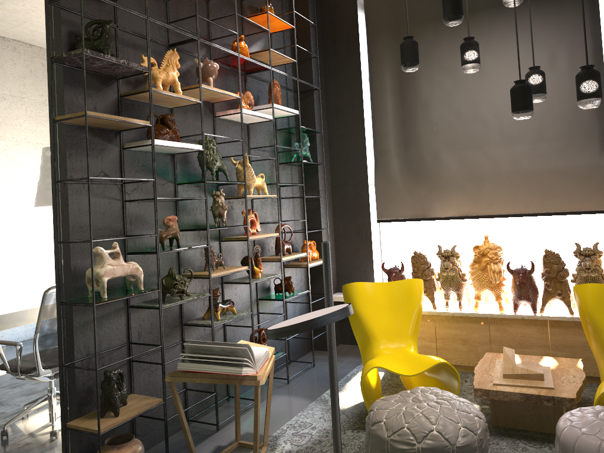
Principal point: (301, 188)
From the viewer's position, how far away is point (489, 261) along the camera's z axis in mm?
4293

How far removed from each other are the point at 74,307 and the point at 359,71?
12.4ft

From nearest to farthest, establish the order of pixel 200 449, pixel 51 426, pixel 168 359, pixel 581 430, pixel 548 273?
pixel 581 430 < pixel 51 426 < pixel 200 449 < pixel 168 359 < pixel 548 273

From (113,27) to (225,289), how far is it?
6.97 feet

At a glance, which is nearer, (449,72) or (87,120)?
(87,120)

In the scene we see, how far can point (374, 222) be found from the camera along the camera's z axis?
5633 millimetres

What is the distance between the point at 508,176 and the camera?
4.90m

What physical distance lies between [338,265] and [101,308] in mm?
3037

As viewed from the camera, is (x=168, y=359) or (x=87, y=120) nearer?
(x=87, y=120)

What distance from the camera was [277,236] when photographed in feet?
14.7

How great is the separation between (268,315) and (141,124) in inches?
92.2

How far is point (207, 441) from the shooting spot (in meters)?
3.44

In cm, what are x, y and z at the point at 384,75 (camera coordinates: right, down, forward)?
(86, -118, 547)

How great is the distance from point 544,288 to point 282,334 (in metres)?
3.80

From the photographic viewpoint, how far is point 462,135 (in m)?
5.09

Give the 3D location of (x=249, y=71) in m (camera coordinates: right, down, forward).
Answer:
(-0.47, -1.05, 4.67)

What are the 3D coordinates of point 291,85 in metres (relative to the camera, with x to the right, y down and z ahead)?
(-0.11, -1.08, 5.46)

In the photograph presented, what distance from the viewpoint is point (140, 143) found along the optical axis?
3289 mm

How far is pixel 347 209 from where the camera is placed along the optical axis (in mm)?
5650

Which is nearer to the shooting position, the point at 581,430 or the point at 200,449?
the point at 581,430

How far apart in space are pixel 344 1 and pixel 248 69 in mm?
1736

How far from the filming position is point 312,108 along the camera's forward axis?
5.52 metres

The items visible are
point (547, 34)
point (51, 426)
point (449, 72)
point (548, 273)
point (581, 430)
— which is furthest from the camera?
point (449, 72)
